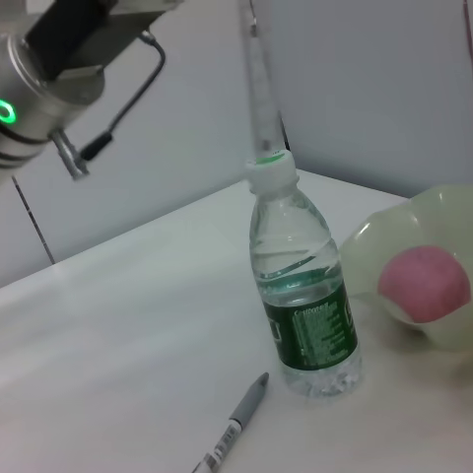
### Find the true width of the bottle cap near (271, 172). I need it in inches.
0.9

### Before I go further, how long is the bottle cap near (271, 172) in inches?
1.2

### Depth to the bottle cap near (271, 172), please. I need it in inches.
14.7

